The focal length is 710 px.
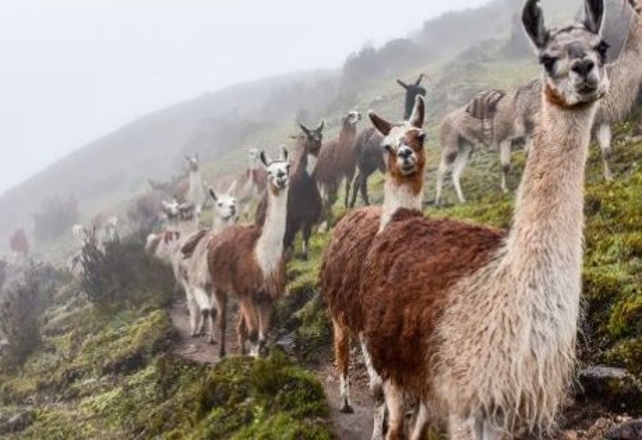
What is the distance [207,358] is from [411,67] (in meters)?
39.3

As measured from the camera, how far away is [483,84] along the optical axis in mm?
28788

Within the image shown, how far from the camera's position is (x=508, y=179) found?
14156 mm

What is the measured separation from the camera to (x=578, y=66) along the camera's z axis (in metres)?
3.62

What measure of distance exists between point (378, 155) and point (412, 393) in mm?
11570

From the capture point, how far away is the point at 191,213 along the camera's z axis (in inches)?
662

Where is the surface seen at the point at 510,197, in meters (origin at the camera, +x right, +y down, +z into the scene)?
(3.24, -0.38, 12.01)

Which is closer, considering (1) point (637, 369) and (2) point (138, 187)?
(1) point (637, 369)

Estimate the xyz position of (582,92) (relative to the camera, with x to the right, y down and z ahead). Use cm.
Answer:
(136, -66, 365)

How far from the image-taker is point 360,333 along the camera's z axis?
18.8ft

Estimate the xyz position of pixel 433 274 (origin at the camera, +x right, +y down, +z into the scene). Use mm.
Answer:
(726, 351, 4541)

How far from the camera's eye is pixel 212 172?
36.5m

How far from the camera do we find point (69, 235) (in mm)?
42838

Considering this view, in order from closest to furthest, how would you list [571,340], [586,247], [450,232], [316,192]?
1. [571,340]
2. [450,232]
3. [586,247]
4. [316,192]

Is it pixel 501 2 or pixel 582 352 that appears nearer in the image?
pixel 582 352

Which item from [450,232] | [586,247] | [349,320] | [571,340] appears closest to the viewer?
[571,340]

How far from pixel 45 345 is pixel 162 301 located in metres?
3.13

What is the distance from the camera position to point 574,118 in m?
3.81

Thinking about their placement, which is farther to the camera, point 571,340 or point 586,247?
point 586,247

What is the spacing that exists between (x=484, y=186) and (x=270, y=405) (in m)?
8.13

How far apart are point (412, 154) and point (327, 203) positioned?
10137 millimetres

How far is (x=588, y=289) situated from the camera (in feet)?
22.2

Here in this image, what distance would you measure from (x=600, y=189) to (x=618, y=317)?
3762mm
